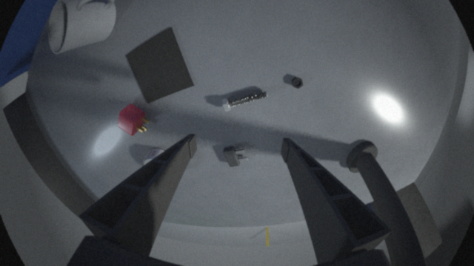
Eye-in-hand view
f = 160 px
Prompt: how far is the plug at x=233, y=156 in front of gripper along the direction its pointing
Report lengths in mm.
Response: 133 millimetres

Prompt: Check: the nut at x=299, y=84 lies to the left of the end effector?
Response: no

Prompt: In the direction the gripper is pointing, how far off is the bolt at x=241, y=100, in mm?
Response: 109 millimetres

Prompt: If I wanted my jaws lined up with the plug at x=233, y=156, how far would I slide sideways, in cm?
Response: left 1.3 centimetres

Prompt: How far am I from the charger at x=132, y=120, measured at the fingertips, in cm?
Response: 21.9 centimetres

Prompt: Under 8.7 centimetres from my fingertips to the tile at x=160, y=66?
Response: no

